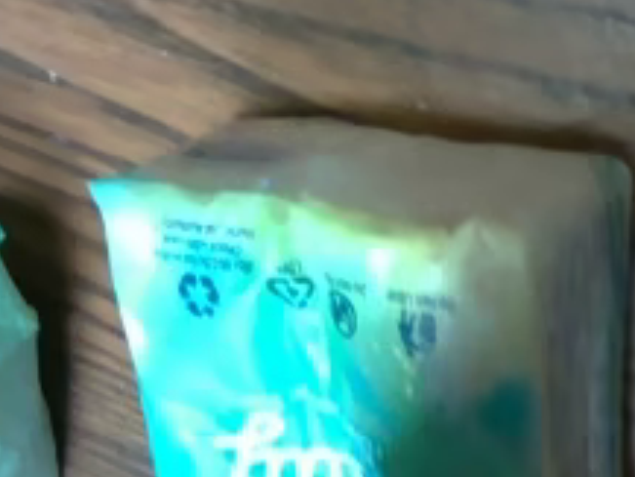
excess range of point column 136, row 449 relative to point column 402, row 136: 5.2 centimeters
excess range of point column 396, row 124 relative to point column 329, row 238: 2.4 centimeters
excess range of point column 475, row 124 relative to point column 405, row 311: 2.2 centimeters
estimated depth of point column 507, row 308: 8.0 centimeters
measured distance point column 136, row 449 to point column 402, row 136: 7.8 centimeters
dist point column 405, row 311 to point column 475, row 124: 3.1 centimeters
